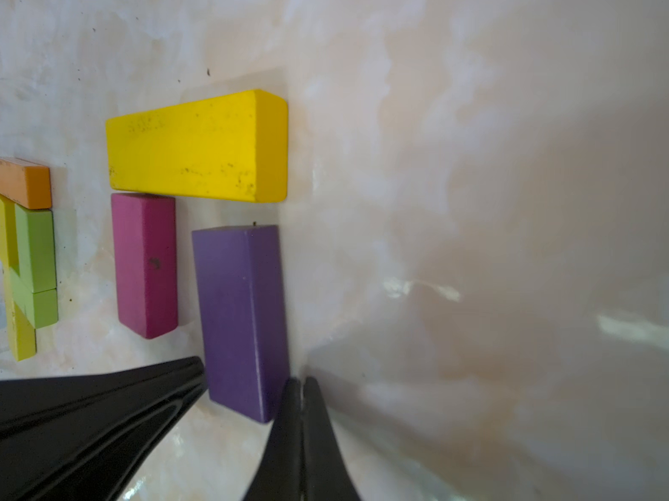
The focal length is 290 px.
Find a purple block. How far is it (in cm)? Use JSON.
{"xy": [237, 255], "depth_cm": 8.8}
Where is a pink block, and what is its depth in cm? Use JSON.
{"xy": [141, 213], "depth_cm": 12.1}
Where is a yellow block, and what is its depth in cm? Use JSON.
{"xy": [209, 147], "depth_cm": 9.3}
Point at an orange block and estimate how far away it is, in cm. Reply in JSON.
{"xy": [22, 177], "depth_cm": 20.6}
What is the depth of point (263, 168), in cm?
8.6
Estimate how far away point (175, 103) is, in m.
0.13
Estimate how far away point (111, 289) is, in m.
0.18
